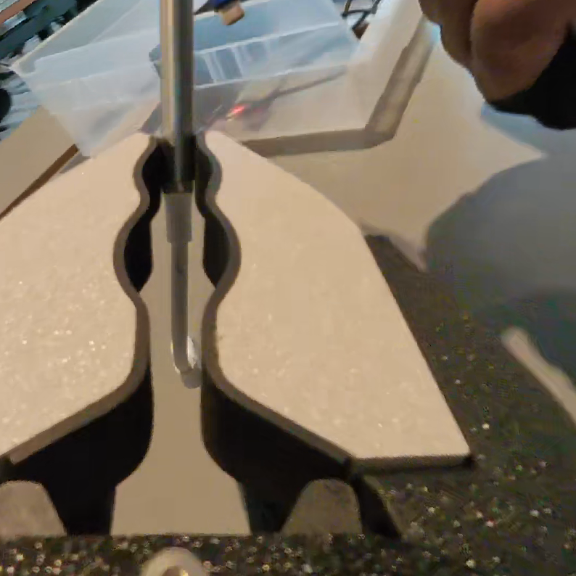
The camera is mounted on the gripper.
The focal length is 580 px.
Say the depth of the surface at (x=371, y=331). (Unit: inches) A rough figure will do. 3 in from the camera.
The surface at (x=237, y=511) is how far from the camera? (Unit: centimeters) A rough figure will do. The depth is 22 cm.
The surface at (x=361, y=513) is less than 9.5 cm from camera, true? yep
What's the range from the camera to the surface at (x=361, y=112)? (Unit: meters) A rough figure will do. Looks like 0.37 m.
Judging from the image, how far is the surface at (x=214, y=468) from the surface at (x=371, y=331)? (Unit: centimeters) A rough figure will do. Approximately 17 cm.
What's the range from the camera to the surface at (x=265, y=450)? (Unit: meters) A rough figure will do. Roughly 0.07 m from the viewpoint.
